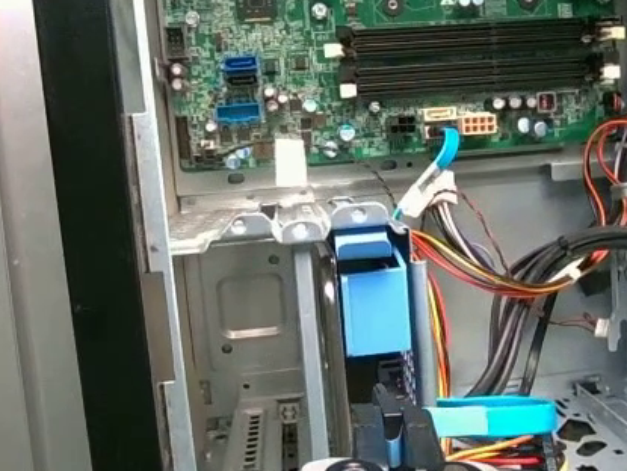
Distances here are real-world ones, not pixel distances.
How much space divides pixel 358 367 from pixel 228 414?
18.1 cm

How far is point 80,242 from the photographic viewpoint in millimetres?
163

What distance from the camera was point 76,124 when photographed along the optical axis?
159mm

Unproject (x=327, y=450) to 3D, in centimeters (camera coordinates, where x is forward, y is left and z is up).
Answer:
(19.7, -0.5, -6.9)

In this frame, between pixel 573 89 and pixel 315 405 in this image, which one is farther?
pixel 573 89

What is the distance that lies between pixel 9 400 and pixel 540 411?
293 millimetres

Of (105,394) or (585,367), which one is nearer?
(105,394)

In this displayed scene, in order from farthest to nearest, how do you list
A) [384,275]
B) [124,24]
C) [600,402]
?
[600,402] > [384,275] > [124,24]

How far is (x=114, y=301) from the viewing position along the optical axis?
0.166 meters

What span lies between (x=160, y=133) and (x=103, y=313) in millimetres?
158

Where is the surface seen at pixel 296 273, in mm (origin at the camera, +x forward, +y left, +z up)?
(187, 5, -12)

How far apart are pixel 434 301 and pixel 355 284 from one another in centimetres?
11.2

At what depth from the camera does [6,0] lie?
0.320 metres

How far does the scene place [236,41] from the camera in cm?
31.4

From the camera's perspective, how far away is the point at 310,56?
0.315m

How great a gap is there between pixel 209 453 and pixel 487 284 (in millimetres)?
170

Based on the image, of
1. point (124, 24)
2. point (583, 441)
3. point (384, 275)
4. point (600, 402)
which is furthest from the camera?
point (600, 402)

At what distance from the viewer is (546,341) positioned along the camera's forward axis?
35.8 centimetres

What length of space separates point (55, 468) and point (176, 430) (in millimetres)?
221

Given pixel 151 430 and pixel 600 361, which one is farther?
pixel 600 361

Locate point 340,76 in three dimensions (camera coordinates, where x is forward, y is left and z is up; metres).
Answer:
(0.298, -0.014, 0.081)

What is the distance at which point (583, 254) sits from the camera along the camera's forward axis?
0.291m

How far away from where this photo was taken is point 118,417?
17.0 centimetres
